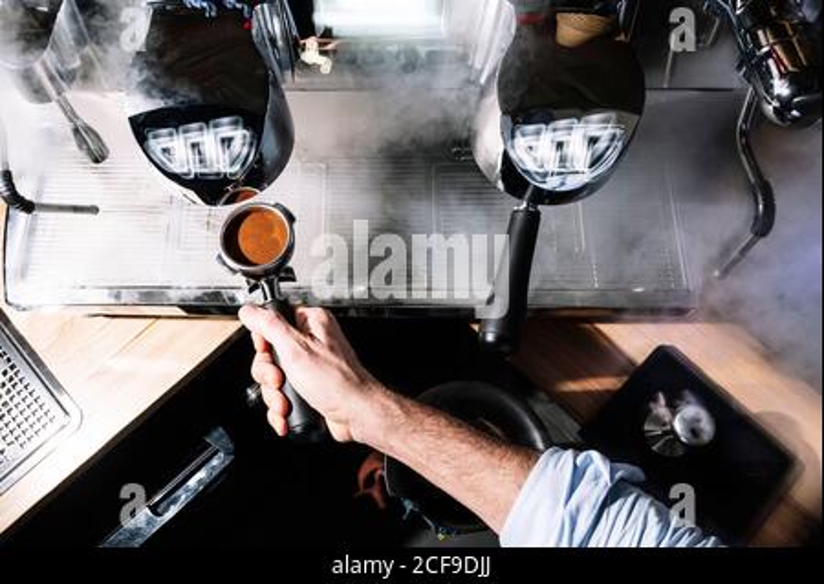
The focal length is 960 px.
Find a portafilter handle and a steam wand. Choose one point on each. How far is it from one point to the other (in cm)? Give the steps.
Portafilter handle: pixel (297, 403), depth ≈ 86.1 cm
Steam wand: pixel (757, 187), depth ≈ 84.4 cm
Gap across the image ≈ 44.9 cm
Depth gap = 86.1 - 84.4 = 1.7 cm
Straight-line distance = sqrt(gap across the image^2 + depth gap^2) = sqrt(44.9^2 + 1.7^2) = 44.9 cm
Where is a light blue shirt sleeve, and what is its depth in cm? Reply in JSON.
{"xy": [592, 508], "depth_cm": 77.6}
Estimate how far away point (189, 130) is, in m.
0.782
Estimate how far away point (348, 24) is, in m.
0.884
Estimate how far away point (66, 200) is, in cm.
89.4
